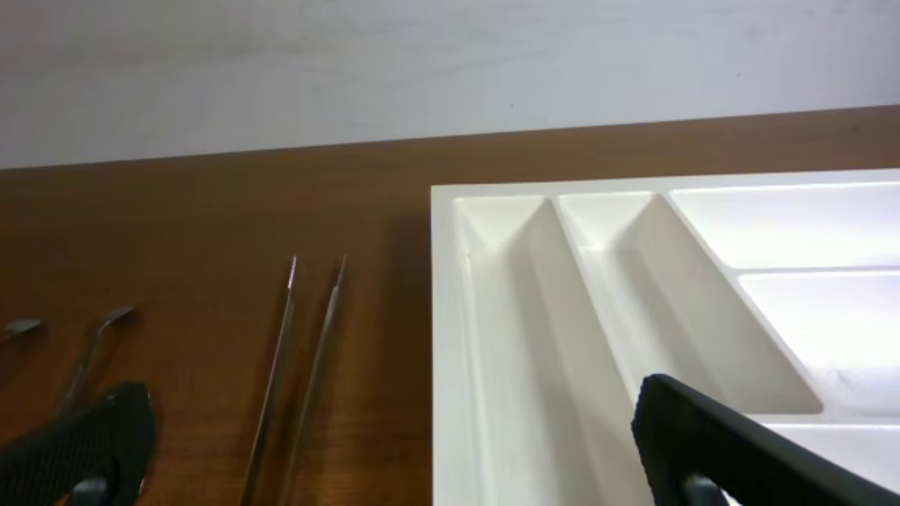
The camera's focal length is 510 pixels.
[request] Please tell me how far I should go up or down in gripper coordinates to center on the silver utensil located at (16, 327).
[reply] It's 15.6 centimetres down.
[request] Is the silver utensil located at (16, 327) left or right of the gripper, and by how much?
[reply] Just about 27.6 centimetres left.
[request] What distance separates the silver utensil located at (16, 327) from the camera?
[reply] Looks like 36.7 centimetres.
